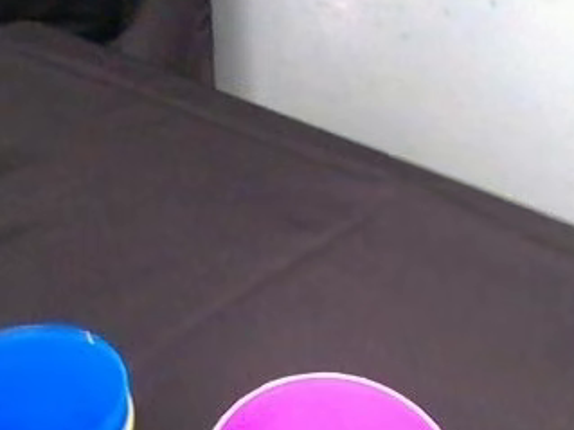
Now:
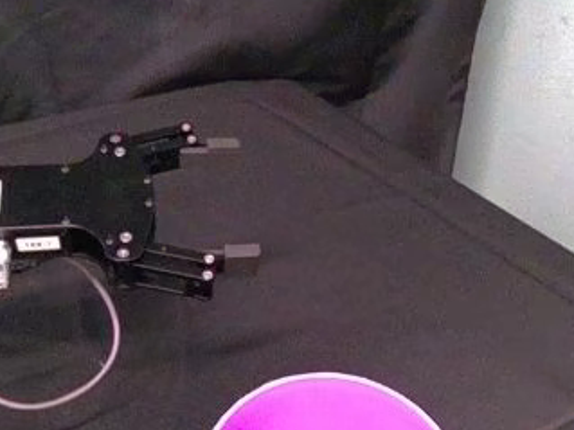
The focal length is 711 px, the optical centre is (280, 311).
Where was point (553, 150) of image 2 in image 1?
[305, 65]
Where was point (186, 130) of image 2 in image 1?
out of view
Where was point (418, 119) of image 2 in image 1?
[174, 51]
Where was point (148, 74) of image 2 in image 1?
out of view
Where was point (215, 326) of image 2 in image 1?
out of view
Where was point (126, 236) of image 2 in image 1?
out of view
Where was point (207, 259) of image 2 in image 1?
out of view
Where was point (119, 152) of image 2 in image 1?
out of view
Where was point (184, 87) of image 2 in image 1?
out of view
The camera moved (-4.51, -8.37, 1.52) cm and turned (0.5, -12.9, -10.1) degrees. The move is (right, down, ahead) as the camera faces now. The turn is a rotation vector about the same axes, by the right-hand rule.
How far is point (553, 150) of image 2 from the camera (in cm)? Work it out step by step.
Match in image 1: (305, 65)
Lens distortion: small
With the camera's turn undone = (305, 65) rotated by (-0.5, 12.9, 10.1) degrees = (513, 85)
Parallax in y = 85 - 150 = -65 px
Pixels from centre = 85 - 311 = -226 px
Depth = (focal length · move down - pixels from centre · move ahead) / parallax = (711 · (-8.37) - (-226) · 1.52) / (-65) = (-5951.07 - (-343.52)) / (-65) = -5607.55 / (-65) = 86.3 cm
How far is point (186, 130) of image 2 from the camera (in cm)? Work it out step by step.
Match in image 1: out of view, so can't triangulate
Depth by eye ≈ 40.2 cm
